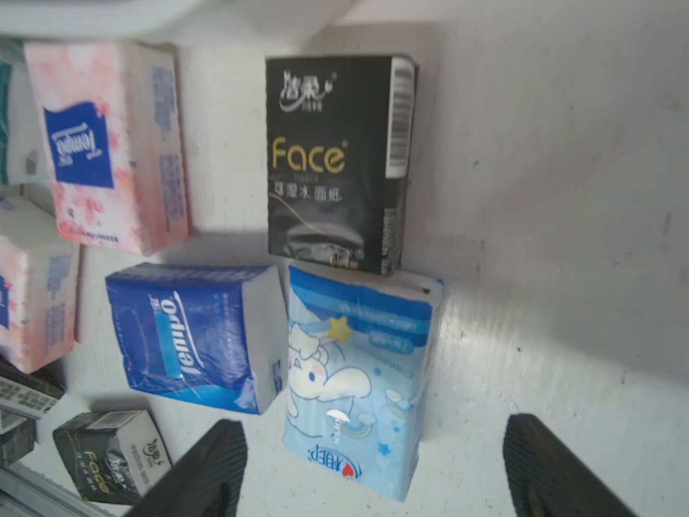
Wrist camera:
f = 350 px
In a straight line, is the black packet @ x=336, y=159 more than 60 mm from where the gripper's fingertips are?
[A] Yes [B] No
A
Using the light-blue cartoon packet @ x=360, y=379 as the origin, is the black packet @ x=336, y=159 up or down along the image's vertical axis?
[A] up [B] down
A
